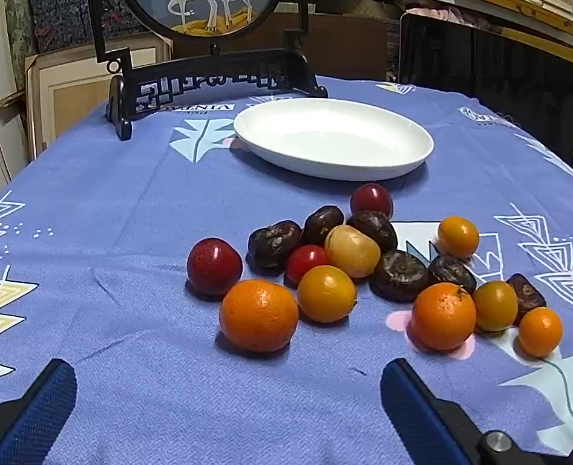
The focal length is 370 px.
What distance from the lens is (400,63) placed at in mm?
1261

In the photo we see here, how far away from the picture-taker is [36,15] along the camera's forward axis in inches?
46.17

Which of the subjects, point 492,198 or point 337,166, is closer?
point 337,166

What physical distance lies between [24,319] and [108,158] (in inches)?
11.61

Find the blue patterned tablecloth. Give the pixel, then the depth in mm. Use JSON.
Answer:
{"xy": [124, 237], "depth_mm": 307}

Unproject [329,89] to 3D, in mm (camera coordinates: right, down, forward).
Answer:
(99, -307, 759)

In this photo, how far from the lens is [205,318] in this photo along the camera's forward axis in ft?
0.78

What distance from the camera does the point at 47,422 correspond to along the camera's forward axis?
7.5 cm

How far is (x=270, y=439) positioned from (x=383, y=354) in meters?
0.10

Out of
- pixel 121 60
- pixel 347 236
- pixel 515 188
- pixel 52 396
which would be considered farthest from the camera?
pixel 121 60

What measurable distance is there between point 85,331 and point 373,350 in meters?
0.19

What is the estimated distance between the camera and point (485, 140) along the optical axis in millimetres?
569

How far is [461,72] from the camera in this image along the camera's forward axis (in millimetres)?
1254

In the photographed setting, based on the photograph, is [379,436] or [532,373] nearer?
[379,436]

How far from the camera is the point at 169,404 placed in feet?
0.58

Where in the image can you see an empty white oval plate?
(408, 155)

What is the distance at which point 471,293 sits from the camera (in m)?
0.25

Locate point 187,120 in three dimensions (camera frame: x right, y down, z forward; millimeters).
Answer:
(-155, -185, 570)

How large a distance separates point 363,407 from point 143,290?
0.564ft
